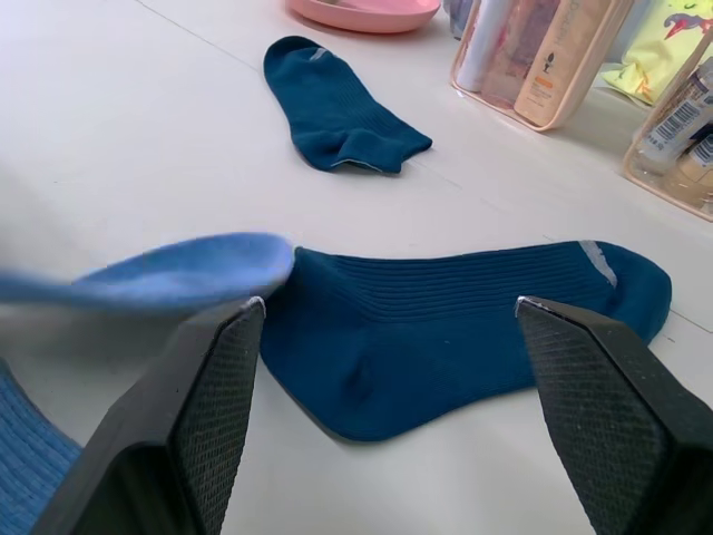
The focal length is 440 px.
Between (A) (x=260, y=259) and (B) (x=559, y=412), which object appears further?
(A) (x=260, y=259)

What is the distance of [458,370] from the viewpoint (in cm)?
17.8

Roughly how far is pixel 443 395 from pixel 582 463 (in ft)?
0.31

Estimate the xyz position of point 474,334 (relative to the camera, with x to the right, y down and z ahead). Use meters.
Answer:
(0.053, 0.029, 0.193)

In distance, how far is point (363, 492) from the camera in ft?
0.46

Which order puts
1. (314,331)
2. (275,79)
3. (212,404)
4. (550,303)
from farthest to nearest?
(275,79) → (314,331) → (550,303) → (212,404)

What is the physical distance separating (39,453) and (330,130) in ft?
0.78

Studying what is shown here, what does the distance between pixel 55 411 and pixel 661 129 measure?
1.269ft

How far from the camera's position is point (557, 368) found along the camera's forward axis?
0.09 meters

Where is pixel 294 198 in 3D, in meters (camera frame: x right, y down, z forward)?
(-0.033, -0.040, 0.246)

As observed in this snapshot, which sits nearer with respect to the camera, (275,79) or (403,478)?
(403,478)

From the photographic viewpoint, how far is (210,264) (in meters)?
0.18

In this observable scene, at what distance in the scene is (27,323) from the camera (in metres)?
0.16

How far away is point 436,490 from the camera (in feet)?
0.47

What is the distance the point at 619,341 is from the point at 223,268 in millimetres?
150

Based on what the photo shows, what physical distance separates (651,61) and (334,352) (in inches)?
20.39

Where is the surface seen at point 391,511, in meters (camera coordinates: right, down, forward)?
(0.012, 0.076, 0.138)

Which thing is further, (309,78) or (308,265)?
(309,78)

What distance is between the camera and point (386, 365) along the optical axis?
0.569ft

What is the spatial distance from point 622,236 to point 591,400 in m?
0.25

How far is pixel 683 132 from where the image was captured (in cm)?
29.8

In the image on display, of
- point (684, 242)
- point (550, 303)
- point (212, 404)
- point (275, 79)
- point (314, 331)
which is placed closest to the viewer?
point (212, 404)

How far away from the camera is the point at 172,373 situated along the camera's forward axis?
6.7 cm
